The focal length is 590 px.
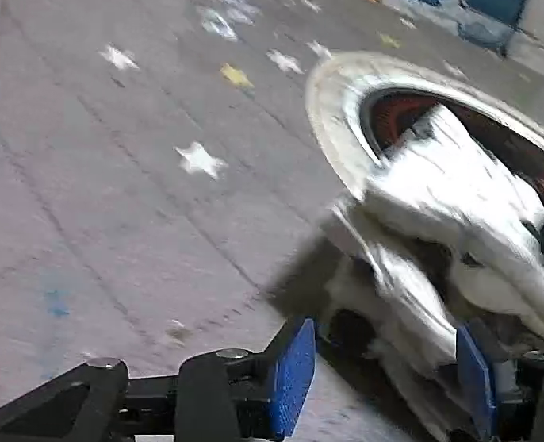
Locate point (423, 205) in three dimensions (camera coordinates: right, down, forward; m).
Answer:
(0.051, -0.005, 0.196)

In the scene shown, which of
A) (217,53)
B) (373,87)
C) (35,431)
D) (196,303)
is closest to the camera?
(35,431)

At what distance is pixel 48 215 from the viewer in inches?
8.43

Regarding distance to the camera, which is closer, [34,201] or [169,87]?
[34,201]

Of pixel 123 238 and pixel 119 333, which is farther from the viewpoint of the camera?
pixel 123 238

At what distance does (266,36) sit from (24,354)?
0.329 meters

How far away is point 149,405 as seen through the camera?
3.80 inches

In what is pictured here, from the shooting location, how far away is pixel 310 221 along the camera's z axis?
0.887 feet

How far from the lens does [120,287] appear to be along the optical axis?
202mm

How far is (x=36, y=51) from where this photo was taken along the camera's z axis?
0.300 meters

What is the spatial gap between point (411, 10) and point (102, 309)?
1.895 metres

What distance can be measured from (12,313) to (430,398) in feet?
0.457

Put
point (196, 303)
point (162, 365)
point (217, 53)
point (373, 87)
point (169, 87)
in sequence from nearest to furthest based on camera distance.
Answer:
point (162, 365) < point (196, 303) < point (169, 87) < point (217, 53) < point (373, 87)

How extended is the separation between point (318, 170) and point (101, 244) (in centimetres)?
13.4

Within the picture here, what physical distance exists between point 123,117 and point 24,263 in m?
0.111

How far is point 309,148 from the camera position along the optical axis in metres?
0.324

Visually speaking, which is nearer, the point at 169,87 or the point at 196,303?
the point at 196,303

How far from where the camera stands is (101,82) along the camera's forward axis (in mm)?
298

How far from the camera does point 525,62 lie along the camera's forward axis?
2.003 m

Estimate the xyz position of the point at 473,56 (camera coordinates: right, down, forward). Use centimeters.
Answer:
(22.5, -18.7, 62.8)

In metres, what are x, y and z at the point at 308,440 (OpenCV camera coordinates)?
(0.009, 0.069, 0.179)

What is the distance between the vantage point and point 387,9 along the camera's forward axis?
644 mm

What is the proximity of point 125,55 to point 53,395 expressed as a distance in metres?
0.274
